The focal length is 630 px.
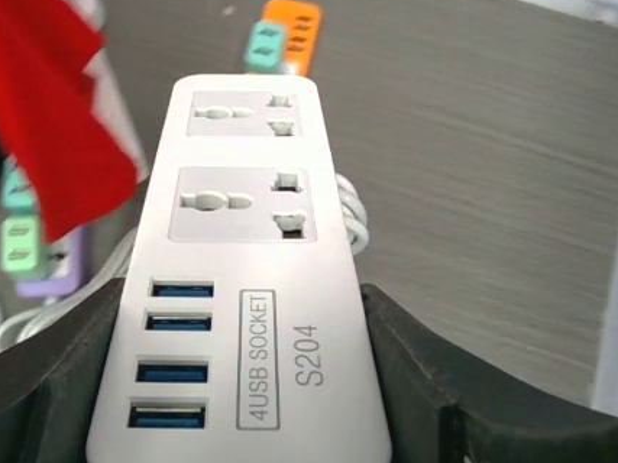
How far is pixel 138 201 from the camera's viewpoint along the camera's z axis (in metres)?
0.53

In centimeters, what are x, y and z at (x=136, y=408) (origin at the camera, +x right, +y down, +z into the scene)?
(-2.9, 3.0, 10.3)

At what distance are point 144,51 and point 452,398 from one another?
54.9cm

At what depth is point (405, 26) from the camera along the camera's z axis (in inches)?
23.60

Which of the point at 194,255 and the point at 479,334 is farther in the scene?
the point at 479,334

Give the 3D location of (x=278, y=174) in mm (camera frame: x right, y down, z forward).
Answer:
(-8, -14, 156)

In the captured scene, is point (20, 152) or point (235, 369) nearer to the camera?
point (235, 369)

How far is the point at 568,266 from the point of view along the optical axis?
0.55 meters

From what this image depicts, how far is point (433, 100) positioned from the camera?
1.907 feet

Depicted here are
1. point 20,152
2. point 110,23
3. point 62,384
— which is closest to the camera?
point 62,384

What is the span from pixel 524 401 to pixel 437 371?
0.047ft

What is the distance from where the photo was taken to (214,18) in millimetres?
583

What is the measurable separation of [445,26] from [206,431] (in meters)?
0.57

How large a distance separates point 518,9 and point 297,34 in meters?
0.23

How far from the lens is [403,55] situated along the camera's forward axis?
59.1cm

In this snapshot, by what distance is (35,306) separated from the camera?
0.50 metres

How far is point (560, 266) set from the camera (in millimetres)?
551

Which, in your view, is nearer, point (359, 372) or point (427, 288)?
point (359, 372)

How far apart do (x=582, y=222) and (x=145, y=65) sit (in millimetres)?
413

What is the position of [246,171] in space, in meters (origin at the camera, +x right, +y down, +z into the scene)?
(-0.016, -0.015, 0.155)

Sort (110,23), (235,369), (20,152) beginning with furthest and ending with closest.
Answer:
(110,23), (20,152), (235,369)

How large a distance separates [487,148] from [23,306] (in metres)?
0.42

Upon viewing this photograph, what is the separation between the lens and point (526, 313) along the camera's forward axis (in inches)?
21.19
